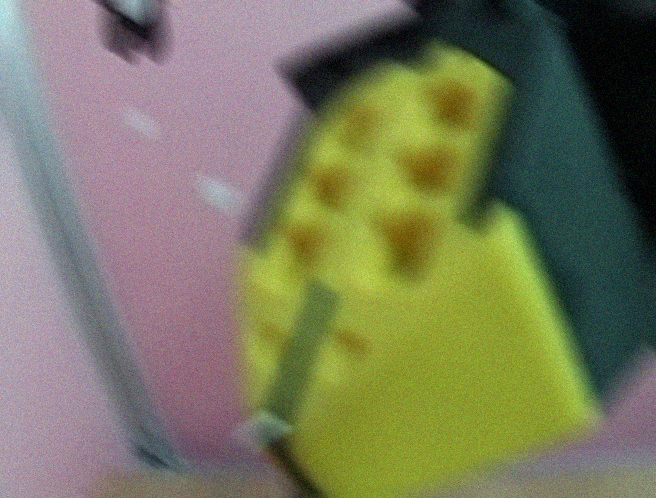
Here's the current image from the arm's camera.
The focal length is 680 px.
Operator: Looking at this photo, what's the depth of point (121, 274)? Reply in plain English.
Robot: The range from the camera to point (121, 274) is 79.5 centimetres.
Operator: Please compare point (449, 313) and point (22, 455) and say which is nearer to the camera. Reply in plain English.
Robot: Looking at point (449, 313) and point (22, 455), the camera sits closer to point (449, 313).
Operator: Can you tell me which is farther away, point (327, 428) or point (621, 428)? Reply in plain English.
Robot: Between point (327, 428) and point (621, 428), the object deeper in the scene is point (621, 428).
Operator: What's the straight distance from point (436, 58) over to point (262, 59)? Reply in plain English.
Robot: The direct distance between point (436, 58) and point (262, 59) works out to 57.1 centimetres.
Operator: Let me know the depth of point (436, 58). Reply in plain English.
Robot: The range from the camera to point (436, 58) is 10.4 centimetres.
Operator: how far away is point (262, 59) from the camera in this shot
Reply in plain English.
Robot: From the lens, point (262, 59) is about 64.7 centimetres away.
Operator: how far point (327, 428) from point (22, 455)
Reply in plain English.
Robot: The segment joining point (327, 428) and point (22, 455) has a length of 72.2 centimetres.
